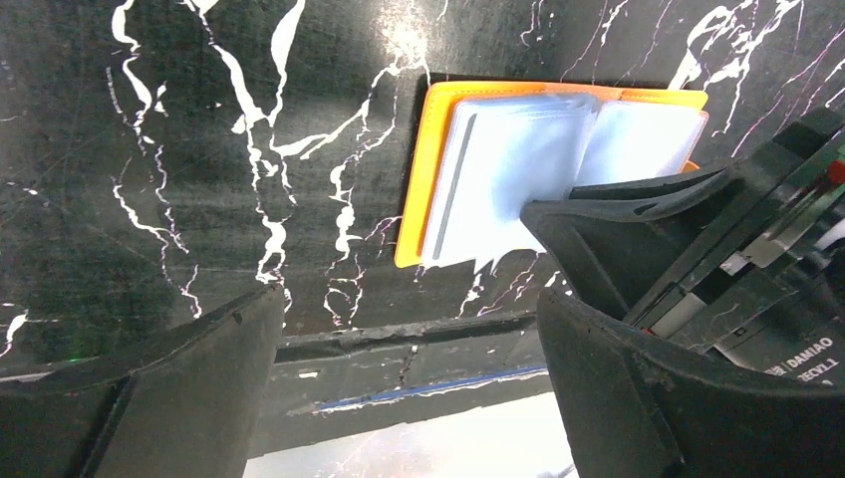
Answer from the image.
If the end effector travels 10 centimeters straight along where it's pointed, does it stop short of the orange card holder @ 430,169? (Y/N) N
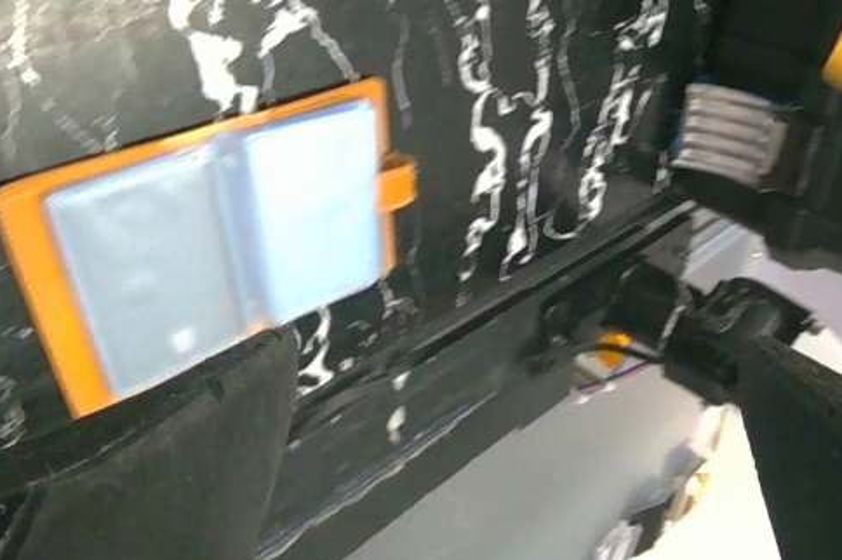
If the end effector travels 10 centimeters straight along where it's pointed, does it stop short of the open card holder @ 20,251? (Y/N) N
